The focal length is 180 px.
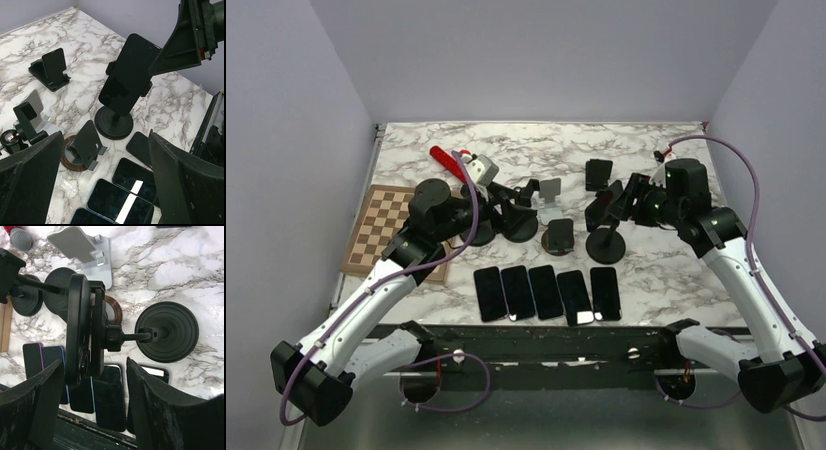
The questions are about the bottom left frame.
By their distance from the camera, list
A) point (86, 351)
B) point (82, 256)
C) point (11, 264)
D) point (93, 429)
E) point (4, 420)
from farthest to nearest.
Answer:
point (93, 429)
point (82, 256)
point (11, 264)
point (86, 351)
point (4, 420)

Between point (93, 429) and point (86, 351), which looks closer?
point (86, 351)

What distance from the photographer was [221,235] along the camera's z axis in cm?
30.5

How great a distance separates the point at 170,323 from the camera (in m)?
0.332

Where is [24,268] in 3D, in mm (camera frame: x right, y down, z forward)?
(-240, -192, 491)

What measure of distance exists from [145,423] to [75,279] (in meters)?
0.114

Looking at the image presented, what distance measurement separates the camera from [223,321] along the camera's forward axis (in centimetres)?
30.9

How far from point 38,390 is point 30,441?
0.076 ft

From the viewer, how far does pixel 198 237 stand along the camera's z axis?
318 millimetres

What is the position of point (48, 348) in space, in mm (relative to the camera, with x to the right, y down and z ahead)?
(-161, 28, 455)

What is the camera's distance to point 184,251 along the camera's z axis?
1.077 ft

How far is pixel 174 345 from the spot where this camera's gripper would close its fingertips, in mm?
222

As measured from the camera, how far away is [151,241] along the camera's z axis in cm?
35.0

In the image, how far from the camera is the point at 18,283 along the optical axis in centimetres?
31.0

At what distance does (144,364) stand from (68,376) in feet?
0.806

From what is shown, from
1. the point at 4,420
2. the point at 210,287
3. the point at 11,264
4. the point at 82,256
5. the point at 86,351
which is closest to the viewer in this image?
the point at 4,420

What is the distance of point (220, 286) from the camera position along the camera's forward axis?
30.9cm

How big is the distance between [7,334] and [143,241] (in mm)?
442

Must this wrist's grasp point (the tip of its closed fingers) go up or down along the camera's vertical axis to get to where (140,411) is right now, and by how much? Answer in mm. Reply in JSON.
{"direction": "down", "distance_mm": 17}

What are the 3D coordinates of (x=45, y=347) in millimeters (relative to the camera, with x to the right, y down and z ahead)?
(-172, 23, 461)

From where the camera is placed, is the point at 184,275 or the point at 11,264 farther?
the point at 184,275

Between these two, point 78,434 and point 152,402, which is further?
point 78,434

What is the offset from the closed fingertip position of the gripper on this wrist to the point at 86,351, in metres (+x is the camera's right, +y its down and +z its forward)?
(-0.009, -0.008, 0.015)

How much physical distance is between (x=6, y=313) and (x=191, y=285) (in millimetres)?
476

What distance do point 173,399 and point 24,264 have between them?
0.284m

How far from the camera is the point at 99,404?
404 millimetres

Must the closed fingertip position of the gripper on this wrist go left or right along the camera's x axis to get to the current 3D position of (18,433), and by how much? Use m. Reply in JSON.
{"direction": "left", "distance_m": 0.023}
